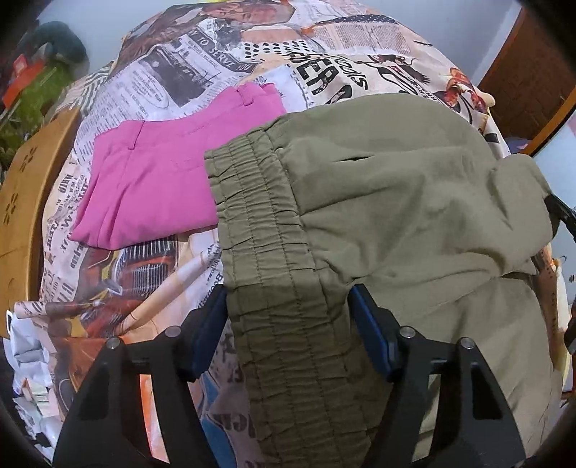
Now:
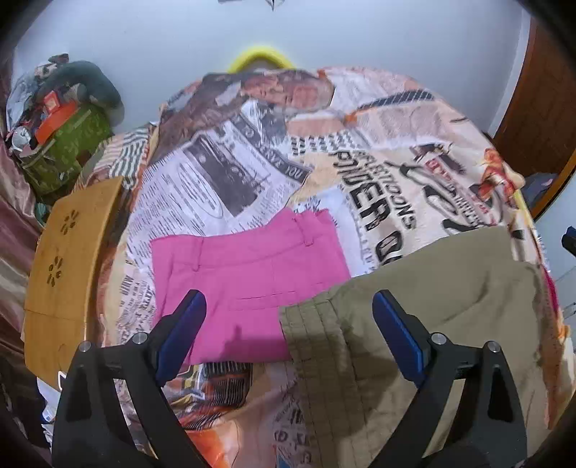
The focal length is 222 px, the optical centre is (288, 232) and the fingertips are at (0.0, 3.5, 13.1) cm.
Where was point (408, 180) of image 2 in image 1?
[361, 64]
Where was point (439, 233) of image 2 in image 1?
[394, 92]
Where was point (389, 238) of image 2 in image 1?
[337, 94]
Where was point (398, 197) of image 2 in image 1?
[348, 68]
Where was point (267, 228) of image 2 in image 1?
[209, 106]
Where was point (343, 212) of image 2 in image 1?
[290, 84]
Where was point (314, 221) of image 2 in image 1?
[256, 87]
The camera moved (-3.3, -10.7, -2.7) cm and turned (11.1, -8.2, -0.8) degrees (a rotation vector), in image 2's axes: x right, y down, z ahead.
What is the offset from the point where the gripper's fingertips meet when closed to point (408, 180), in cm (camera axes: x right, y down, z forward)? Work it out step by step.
In image 1: (361, 64)
Lens distortion: too large to triangulate
Depth ≈ 27.2 cm
Right of the camera ≈ 16.7 cm
Down from the camera ≈ -7.2 cm
From the fingertips = (right, down, depth) − fingertips = (16.7, -7.2, 27.2) − (0.0, 3.5, 13.1) = (16.7, -10.7, 14.1) cm
Between the fingers? no
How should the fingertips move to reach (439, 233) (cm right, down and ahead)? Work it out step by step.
In image 1: (394, 92)
Lens distortion: too large to triangulate
Depth ≈ 21.7 cm
Right of the camera ≈ 17.7 cm
Down from the camera ≈ 0.2 cm
From the fingertips = (right, down, depth) − fingertips = (17.7, 0.2, 21.7) − (0.0, 3.5, 13.1) = (17.7, -3.3, 8.6) cm
Between the fingers? no
